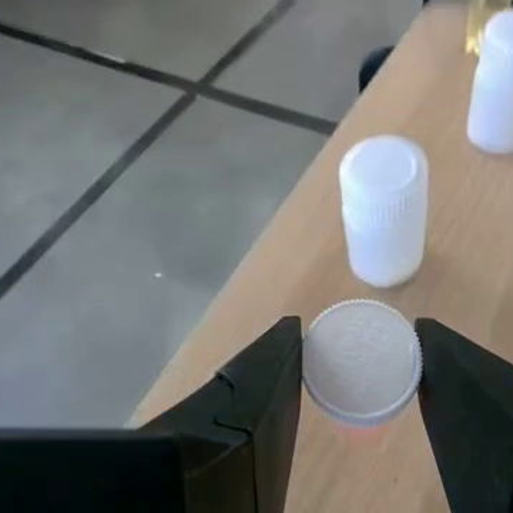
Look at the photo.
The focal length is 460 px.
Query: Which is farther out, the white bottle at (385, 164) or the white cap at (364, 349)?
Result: white bottle
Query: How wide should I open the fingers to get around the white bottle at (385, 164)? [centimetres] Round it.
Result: 3
